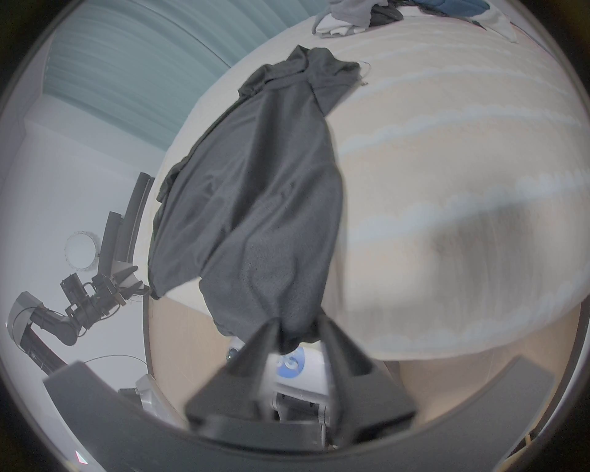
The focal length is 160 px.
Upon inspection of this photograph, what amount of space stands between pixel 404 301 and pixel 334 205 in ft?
0.29

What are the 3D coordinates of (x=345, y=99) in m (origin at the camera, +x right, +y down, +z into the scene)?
(0.054, -0.146, 0.132)

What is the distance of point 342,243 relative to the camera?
0.376ft

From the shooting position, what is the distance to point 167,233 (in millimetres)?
330

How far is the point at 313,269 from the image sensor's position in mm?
127

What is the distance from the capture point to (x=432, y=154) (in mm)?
81

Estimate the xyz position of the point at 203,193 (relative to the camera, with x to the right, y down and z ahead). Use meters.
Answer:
(-0.169, -0.081, 0.266)

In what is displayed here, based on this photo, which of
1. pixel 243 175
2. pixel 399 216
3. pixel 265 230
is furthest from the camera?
pixel 243 175

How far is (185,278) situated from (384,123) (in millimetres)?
360

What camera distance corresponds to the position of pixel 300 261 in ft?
0.43

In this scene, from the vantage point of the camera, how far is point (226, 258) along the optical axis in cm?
18.1

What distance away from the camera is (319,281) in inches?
4.84

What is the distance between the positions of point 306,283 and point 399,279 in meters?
0.07

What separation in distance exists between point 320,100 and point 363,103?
2.25 inches

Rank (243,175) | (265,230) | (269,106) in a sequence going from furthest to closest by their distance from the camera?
1. (269,106)
2. (243,175)
3. (265,230)

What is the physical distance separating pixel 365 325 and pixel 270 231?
0.363ft

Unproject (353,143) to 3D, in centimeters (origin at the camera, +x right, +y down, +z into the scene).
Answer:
(4.9, -7.8, 11.7)

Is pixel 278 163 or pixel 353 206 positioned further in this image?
pixel 278 163

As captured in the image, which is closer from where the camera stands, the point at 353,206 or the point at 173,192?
the point at 353,206

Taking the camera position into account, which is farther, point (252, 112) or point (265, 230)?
point (252, 112)

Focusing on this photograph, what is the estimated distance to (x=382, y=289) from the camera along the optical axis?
0.09 meters

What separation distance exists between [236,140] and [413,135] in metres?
0.24

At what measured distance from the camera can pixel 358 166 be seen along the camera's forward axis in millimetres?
110
